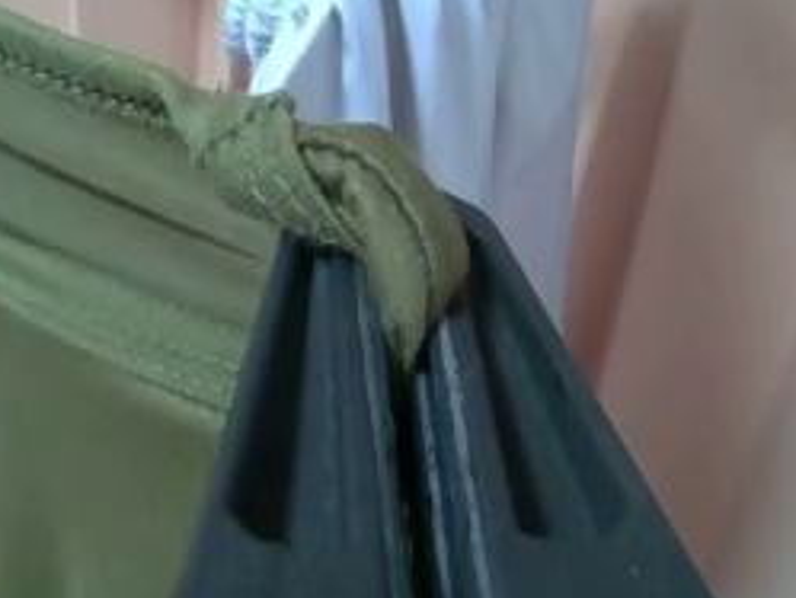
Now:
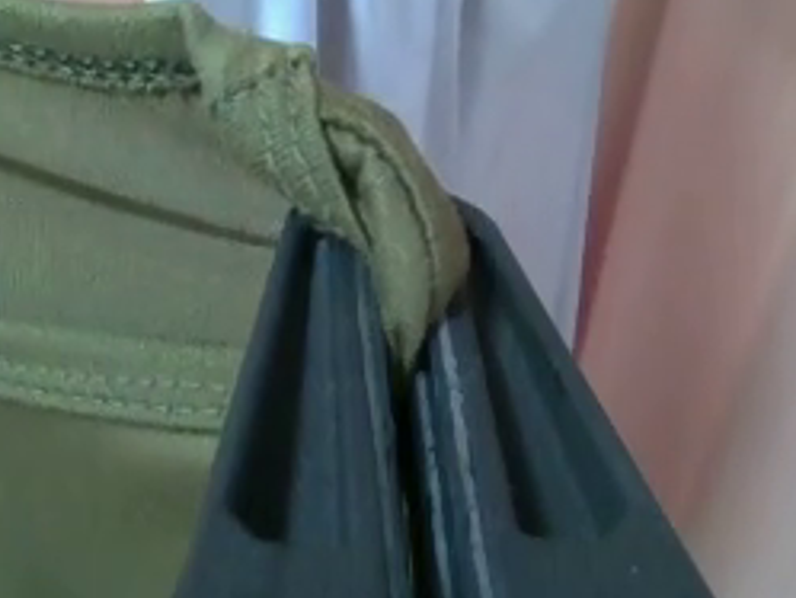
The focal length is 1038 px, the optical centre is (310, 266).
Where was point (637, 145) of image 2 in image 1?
[645, 227]
